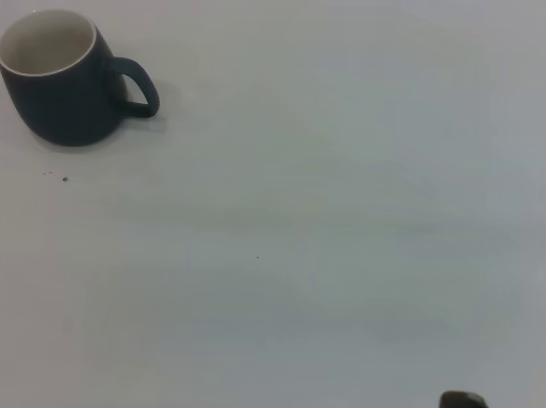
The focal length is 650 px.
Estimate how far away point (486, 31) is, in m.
0.651
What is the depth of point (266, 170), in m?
0.575
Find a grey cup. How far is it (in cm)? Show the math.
Position in the image: (62, 75)
Opposite edges: (13, 102), (112, 54)
Size in the image = sqrt((112 - 13)^2 + (102 - 54)^2) = 110 px
Real size: about 9.3 cm
Depth = focal length * real size / size in the image = 650 * 9.3 / 110 = 55.0 cm
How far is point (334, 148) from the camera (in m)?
0.586
